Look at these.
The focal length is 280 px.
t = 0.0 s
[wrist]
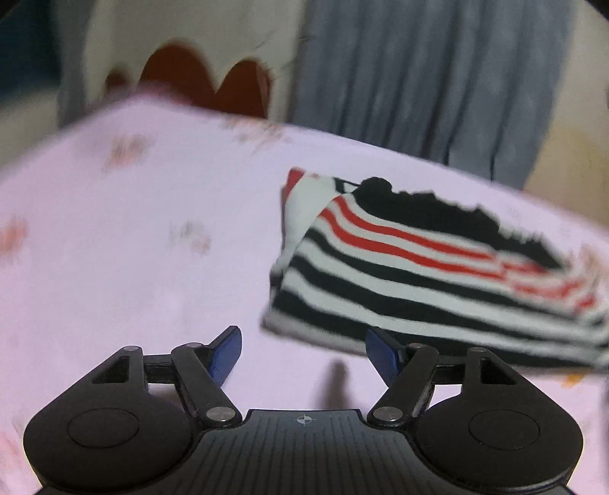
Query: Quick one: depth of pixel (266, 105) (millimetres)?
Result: 1462 mm
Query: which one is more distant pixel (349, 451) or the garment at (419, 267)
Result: the garment at (419, 267)
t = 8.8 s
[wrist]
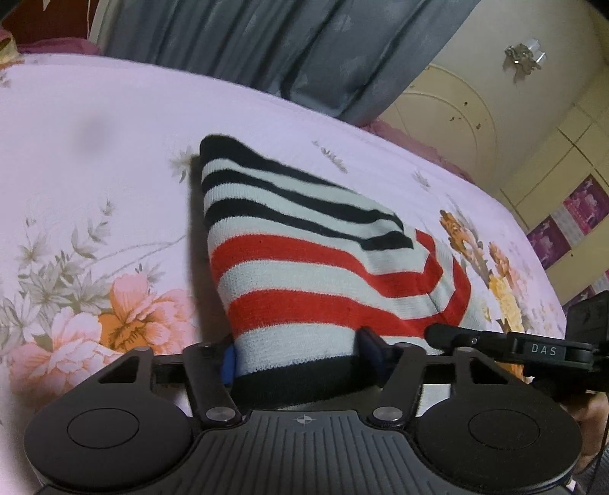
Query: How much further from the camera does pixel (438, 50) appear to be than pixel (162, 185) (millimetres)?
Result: 827 mm
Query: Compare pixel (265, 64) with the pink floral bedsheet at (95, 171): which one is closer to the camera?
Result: the pink floral bedsheet at (95, 171)
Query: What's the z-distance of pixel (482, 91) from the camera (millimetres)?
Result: 1494 mm
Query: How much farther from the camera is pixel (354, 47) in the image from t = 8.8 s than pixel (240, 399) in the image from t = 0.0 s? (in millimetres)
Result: 864 mm
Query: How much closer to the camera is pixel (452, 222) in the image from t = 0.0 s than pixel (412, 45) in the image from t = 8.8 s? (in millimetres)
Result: 665 mm
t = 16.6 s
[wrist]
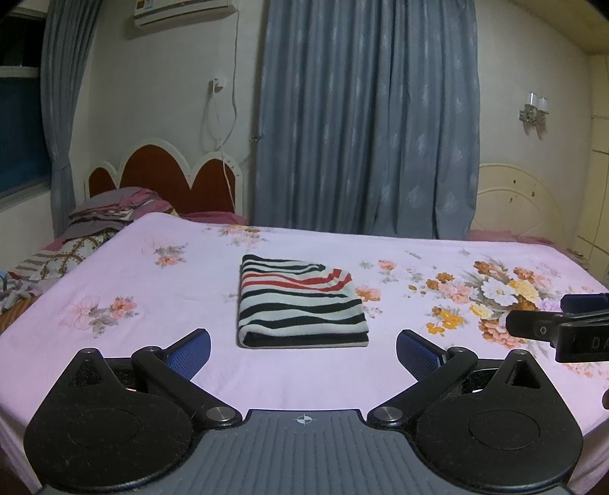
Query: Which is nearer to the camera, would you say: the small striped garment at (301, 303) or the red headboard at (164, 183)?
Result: the small striped garment
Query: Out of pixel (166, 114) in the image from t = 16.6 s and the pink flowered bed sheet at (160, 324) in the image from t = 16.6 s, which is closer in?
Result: the pink flowered bed sheet at (160, 324) in the image from t = 16.6 s
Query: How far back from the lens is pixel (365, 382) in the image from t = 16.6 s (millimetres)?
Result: 388 mm
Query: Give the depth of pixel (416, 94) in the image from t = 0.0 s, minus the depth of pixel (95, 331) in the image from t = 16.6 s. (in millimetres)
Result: 845 mm
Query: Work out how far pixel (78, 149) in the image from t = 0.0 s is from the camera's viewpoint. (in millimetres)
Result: 346 mm
